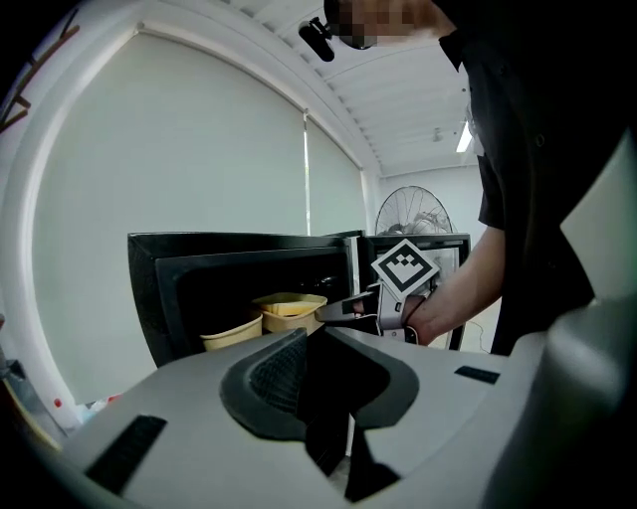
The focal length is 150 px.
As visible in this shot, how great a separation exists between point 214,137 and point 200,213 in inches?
18.35

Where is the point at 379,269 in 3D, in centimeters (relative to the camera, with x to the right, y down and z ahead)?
(8.3, 2.1, 18.7)

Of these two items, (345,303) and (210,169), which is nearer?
(345,303)

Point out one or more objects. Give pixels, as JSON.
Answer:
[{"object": "standing fan", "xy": [413, 215]}]

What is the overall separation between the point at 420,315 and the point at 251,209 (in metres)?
0.97

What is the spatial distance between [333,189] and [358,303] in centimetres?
178.9

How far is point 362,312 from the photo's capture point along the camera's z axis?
0.624ft

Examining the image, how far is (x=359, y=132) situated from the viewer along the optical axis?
195.2cm

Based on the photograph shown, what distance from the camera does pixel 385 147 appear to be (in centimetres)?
236.7

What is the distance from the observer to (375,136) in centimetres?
208.4

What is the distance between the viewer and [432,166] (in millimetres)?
2560

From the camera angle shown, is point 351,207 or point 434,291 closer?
point 434,291

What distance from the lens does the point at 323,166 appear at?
157.5 centimetres

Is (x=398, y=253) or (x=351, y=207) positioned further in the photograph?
(x=351, y=207)

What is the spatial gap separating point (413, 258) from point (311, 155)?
1.59 meters

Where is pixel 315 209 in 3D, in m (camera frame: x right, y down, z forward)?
(-0.008, -0.441, 1.437)

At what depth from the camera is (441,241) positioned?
0.33m

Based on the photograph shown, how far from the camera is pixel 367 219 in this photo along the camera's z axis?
2.73 metres
